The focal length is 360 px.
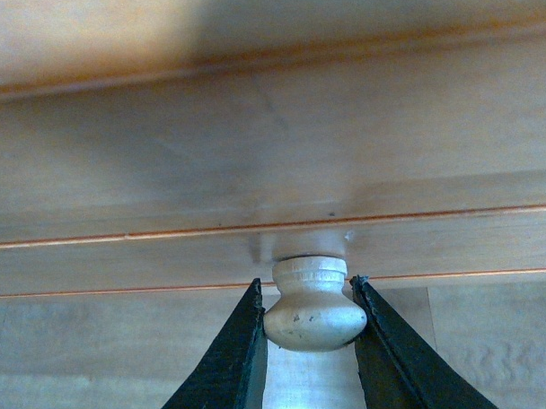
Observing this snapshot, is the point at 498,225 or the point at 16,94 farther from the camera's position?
the point at 498,225

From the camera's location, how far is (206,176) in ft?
0.176

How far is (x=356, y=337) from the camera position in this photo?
8.1 cm

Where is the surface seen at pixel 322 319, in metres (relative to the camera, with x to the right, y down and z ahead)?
(0.011, 0.025, 0.076)

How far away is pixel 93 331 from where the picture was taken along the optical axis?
0.427 meters

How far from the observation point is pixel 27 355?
0.427 meters

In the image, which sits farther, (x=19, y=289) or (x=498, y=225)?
(x=19, y=289)

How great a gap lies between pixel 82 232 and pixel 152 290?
0.175ft

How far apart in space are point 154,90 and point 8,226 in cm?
5.1

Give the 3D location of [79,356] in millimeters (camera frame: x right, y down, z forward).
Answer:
(-231, 182, 419)

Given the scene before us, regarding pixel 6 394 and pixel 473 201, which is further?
pixel 6 394

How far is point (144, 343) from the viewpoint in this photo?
414 mm

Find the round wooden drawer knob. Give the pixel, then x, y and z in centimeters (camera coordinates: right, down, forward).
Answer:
(314, 316), at (0.9, 2.4, 7.6)

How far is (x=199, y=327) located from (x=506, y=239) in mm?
386

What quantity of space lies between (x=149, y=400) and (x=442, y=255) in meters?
0.407

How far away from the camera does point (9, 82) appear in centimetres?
3.8

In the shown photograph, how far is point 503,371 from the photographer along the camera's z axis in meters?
0.356

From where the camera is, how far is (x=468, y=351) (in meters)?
0.366
